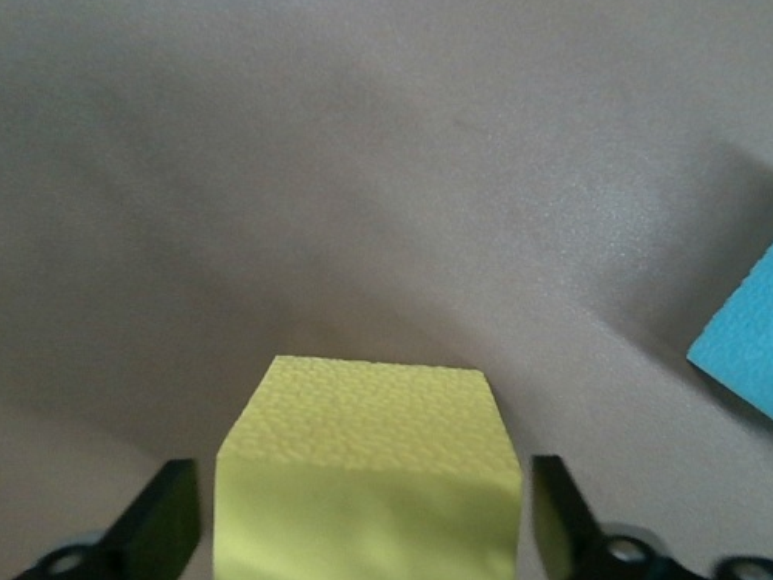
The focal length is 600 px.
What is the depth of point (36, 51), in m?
0.16
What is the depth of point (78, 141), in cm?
16.0
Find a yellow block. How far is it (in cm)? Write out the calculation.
Location: (368, 478)
Edges: (215, 487), (520, 487)
Apparent span = 520 - 215 = 305 px
Real span: about 5.8 cm
Distance from the camera = focal length * real span / apparent span = 600 * 5.8 / 305 = 11.4 cm
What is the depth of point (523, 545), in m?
0.18
